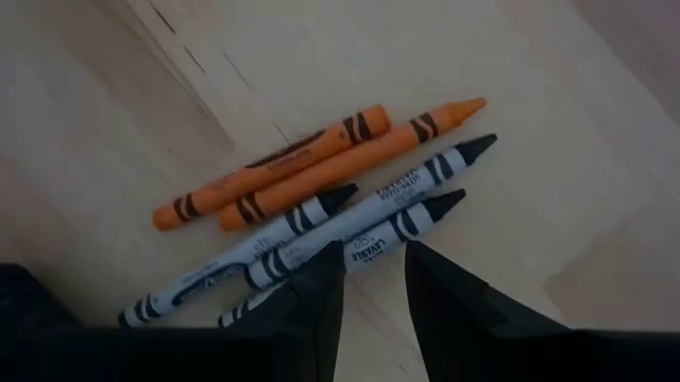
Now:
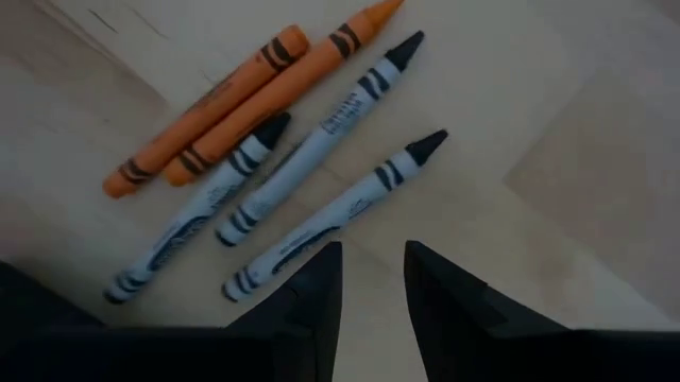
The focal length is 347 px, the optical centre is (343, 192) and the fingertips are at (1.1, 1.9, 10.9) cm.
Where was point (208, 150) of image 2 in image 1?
[268, 203]
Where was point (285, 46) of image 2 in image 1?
[368, 123]
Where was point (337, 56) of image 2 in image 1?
[414, 140]
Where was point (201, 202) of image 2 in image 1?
[245, 249]
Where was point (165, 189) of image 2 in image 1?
[212, 231]
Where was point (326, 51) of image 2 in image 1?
[405, 134]
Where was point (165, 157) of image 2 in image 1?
[222, 201]
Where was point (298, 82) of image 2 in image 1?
[371, 157]
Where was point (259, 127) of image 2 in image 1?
[323, 192]
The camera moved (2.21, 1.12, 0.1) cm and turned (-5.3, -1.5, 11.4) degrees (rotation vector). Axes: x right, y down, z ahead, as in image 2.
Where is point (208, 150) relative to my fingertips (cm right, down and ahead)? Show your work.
Match in image 1: (268, 203)
Lens distortion: small
Corrected for the turn = (268, 203) rotated by (5.3, 1.5, -11.4) degrees = (278, 185)
Parallax in x = 278 - 208 = 70 px
Pixels from centre = 278 - 343 = -65 px
Depth = (focal length * move right - pixels from centre * move ahead) / parallax = (347 * 2.21 - (-65) * 0.1) / 70 = (766.87 - (-6.5)) / 70 = 773.37 / 70 = 11.0 cm
Right of the camera = (x - centre x) * depth / focal length = (208 - 343) * 11.0 / 347 = -4.3 cm
Down from the camera = (y - centre y) * depth / focal length = (150 - 192) * 11.0 / 347 = -1.3 cm
From the fingertips = (right, down, depth) - fingertips = (-4.3, -1.3, 11.0) - (1.1, 1.9, 10.9) = (-5.4, -3.2, 0.1) cm
Would closing now pinch that exact spot? no
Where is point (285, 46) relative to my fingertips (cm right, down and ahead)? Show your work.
Match in image 1: (368, 123)
Lens distortion: small
Corrected for the turn = (368, 123) rotated by (5.3, 1.5, -11.4) degrees = (360, 84)
Parallax in x = 360 - 285 = 75 px
Pixels from centre = 360 - 343 = 17 px
Depth = (focal length * move right - pixels from centre * move ahead) / parallax = (347 * 2.21 - 17 * 0.1) / 75 = (766.87 - 1.7) / 75 = 765.17 / 75 = 10.2 cm
Right of the camera = (x - centre x) * depth / focal length = (285 - 343) * 10.2 / 347 = -1.7 cm
Down from the camera = (y - centre y) * depth / focal length = (46 - 192) * 10.2 / 347 = -4.3 cm
From the fingertips = (right, down, depth) - fingertips = (-1.7, -4.3, 10.2) - (1.1, 1.9, 10.9) = (-2.8, -6.2, -0.7) cm
Would closing now pinch that exact spot? no
